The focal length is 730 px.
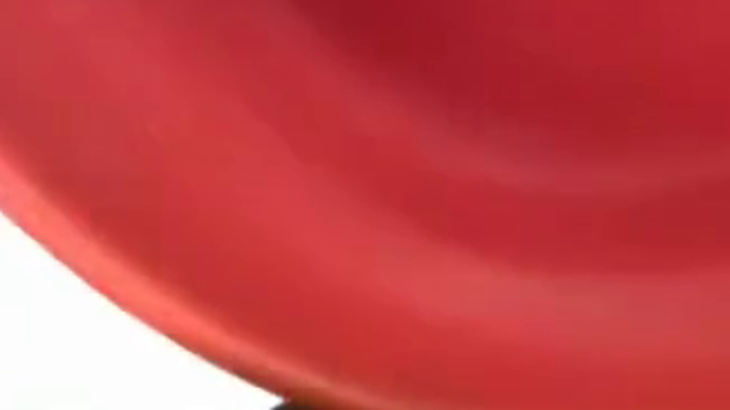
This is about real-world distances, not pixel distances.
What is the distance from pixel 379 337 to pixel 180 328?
0.055 ft

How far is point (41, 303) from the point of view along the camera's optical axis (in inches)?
9.54

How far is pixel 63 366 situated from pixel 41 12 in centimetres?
20.2

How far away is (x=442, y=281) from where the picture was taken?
2.90 inches

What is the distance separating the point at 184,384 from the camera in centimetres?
24.0

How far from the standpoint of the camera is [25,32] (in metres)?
0.073

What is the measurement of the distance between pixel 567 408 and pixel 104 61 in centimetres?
5.7

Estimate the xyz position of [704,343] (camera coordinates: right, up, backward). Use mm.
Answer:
(31, -13, -62)

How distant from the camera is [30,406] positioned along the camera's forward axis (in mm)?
273

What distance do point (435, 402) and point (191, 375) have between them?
18.6 centimetres

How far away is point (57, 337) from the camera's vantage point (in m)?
0.247

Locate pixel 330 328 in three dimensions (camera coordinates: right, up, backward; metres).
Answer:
(-0.003, -0.011, -0.067)

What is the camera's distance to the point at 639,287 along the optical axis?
7.1 cm

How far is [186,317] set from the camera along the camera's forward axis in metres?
0.064

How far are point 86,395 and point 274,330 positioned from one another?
8.50 inches

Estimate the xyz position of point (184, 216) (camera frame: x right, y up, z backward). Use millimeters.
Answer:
(-16, -1, -71)

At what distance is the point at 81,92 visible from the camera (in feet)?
0.243
